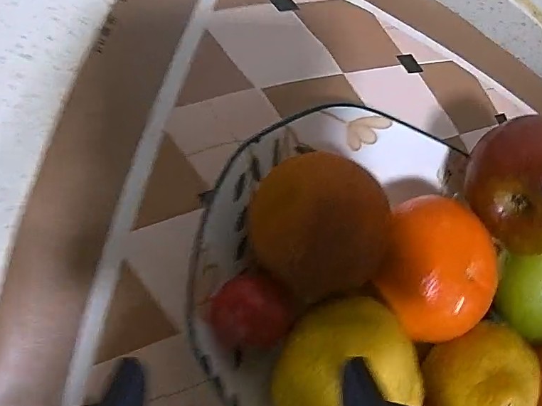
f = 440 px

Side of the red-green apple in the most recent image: right.
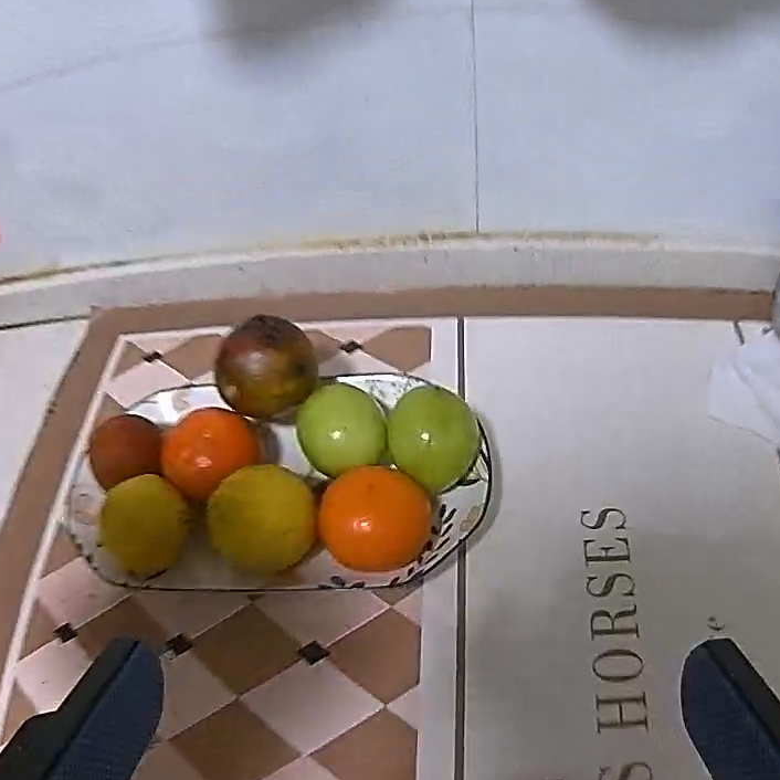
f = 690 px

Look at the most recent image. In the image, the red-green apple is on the left.
